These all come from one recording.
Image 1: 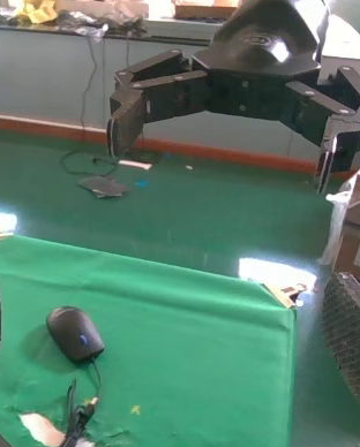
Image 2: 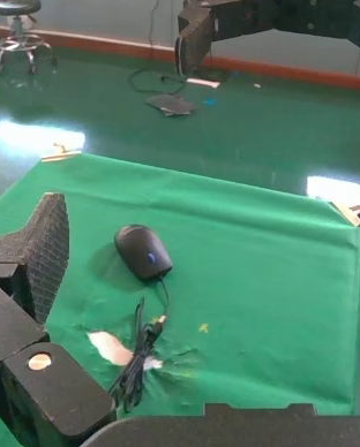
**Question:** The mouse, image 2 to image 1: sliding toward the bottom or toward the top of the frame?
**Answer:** toward the bottom

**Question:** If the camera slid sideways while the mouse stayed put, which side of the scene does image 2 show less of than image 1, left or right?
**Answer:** right

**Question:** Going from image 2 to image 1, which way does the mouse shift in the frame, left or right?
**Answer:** left

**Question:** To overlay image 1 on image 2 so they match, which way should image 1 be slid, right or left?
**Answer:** right

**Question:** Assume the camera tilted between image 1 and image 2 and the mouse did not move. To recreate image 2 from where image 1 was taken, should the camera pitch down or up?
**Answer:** down

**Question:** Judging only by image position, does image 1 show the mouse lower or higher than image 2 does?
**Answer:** lower

